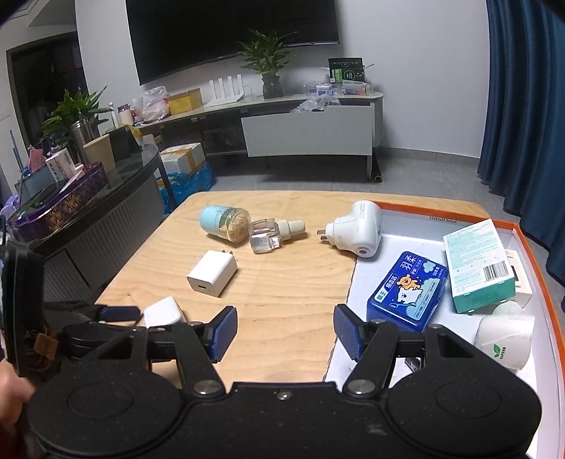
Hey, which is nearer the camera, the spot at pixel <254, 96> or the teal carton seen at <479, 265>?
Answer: Should be the teal carton seen at <479, 265>.
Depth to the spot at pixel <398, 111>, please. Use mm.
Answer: Close to 1262 mm.
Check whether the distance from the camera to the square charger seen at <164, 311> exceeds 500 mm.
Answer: No.
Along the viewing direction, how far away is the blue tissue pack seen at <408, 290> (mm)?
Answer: It's roughly 210 mm from the lens.
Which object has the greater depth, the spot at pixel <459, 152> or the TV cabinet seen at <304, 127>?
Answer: The spot at pixel <459, 152>, by depth.
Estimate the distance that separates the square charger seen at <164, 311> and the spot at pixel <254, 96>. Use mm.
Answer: I'd say 1420 mm.
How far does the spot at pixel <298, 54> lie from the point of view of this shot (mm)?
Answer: 1174 mm, roughly.
